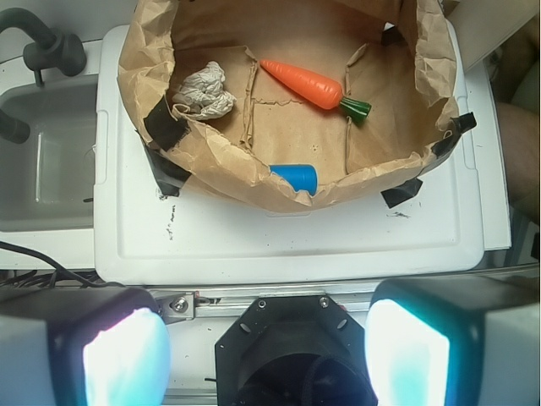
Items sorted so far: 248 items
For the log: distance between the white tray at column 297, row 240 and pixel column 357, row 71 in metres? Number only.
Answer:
0.19
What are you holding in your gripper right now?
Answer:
Nothing, it's empty.
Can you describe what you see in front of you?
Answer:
I see an open brown paper bag with black tape on its edges, sitting on a white plastic surface. Inside it are an orange carrot with a green top, a crumpled off-white wad and something blue. There is a grey sink with a tap on the left, and my gripper's two fingers are at the bottom of the view.
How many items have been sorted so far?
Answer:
248 items
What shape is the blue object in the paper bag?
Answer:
It looks like a cylinder, partly hidden behind the bag's near edge.
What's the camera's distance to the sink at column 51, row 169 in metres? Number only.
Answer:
0.33
